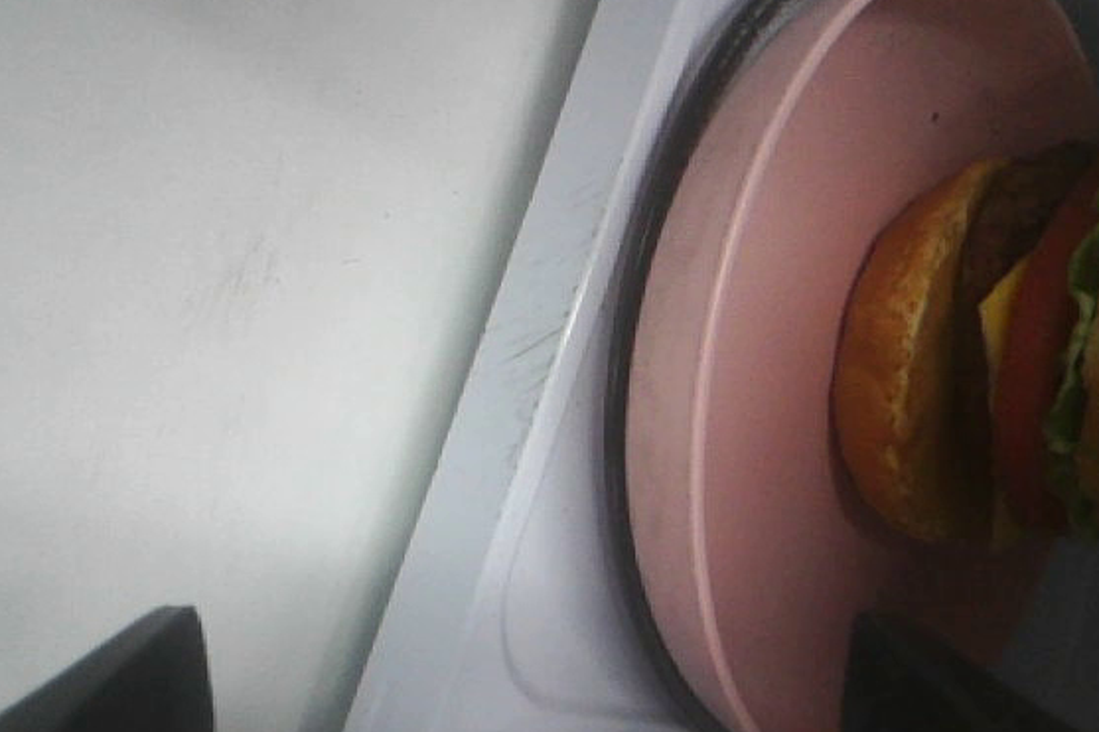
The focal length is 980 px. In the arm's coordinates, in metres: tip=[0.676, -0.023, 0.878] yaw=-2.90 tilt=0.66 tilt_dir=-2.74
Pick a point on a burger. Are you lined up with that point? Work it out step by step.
Burger: at (1003, 364)
Spot straight below the gripper: (174, 449)
Gap right in the picture ≈ 0.164 m
Gap up in the picture ≈ 0.015 m
Picture right, in the arm's axes = (cos(yaw), sin(yaw)) = (cos(-2.90), sin(-2.90)) = (-0.971, -0.239)
Picture up, in the arm's axes = (-sin(yaw), cos(yaw)) = (0.239, -0.971)
Move = gap right * picture right + gap up * picture up = 0.164 * (-0.971, -0.239) + 0.015 * (0.239, -0.971) = (-0.156, -0.054) m
Target = tip + move = (0.676, -0.023) + (-0.156, -0.054) = (0.520, -0.077) m
Distance to move = sqrt((-0.156)^2 + (-0.054)^2) = 0.165 m
Lined up (within 0.02 m)? 0.165 >= 0.02, so no
